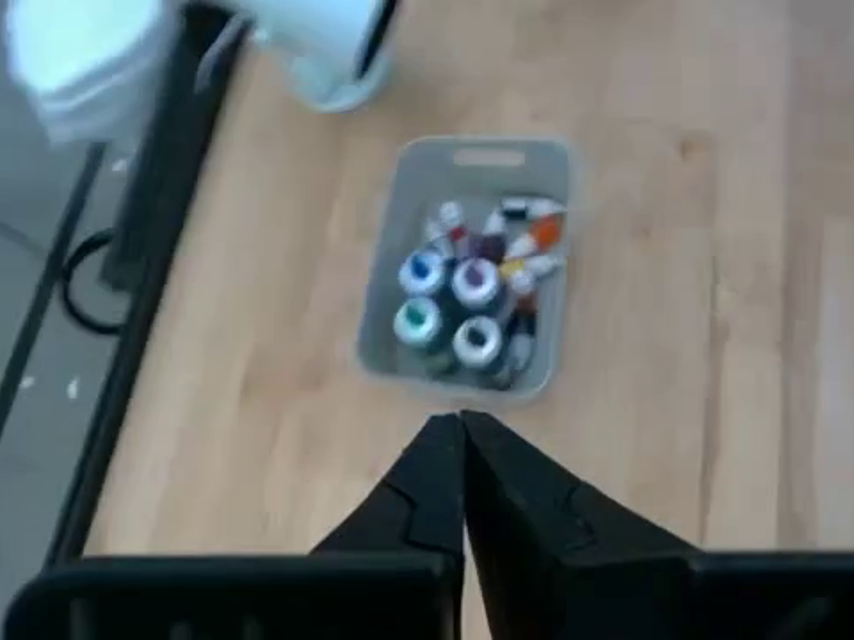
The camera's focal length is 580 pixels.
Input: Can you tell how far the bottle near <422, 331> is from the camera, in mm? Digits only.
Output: 384
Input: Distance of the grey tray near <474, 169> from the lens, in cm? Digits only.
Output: 46.7
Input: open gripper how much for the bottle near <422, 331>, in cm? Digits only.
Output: 3.1
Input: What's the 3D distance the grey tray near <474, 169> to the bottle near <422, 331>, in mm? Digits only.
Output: 161
